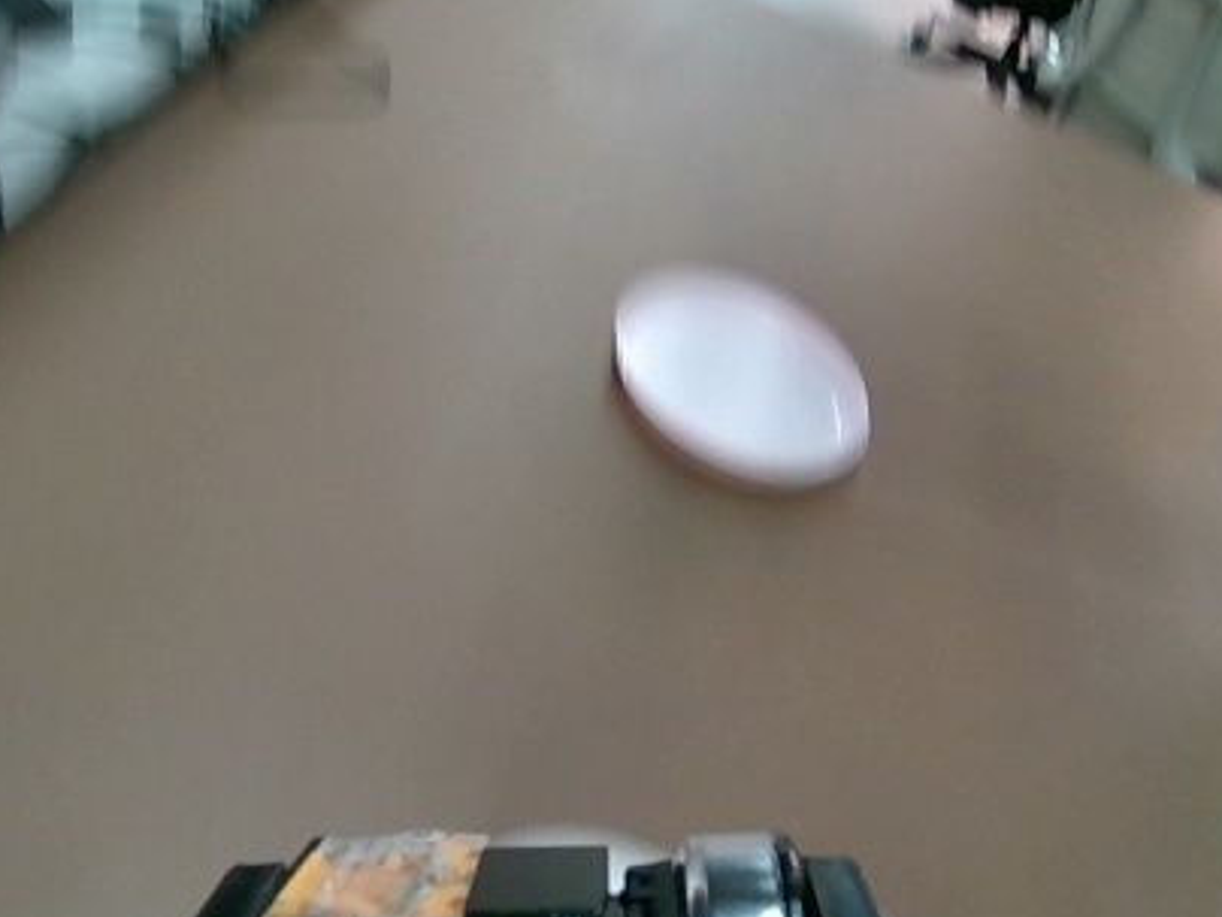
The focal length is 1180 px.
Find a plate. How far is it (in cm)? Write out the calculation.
Pixel: (736, 376)
Endpoints: (624, 297), (857, 460)
Size in pixels = √((857 - 624)² + (460 - 297)²) = 284 px
True size ≈ 20.9 cm
Depth = focal length · true size / size in pixels = 1180 · 20.9 / 284 = 86.8 cm
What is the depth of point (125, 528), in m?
0.600
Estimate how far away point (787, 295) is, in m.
0.962
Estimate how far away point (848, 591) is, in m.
0.737
